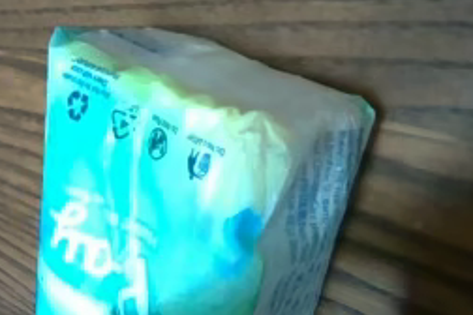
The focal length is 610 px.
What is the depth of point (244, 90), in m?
0.092
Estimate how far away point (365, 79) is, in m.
0.100
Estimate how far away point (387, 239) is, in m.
0.102
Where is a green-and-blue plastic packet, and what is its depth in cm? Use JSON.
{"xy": [205, 147], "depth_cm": 8.4}
